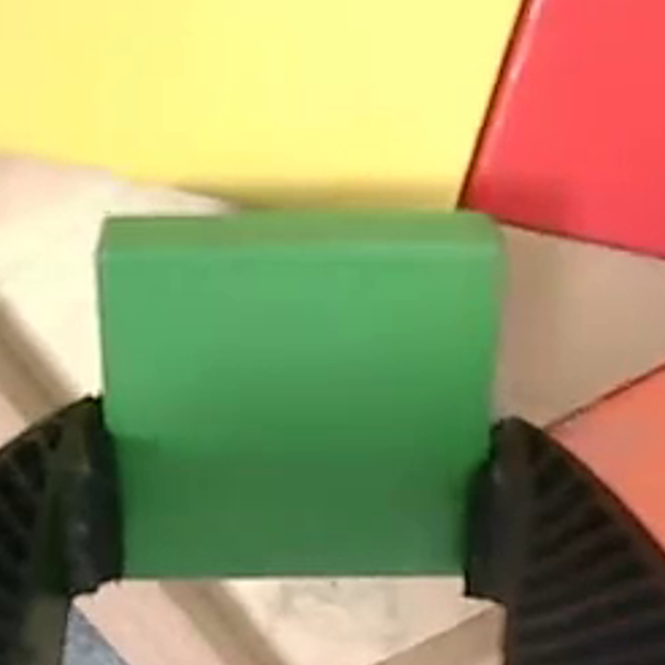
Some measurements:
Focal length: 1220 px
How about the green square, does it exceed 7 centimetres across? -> no
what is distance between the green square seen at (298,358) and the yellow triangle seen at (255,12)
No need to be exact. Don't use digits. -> three centimetres
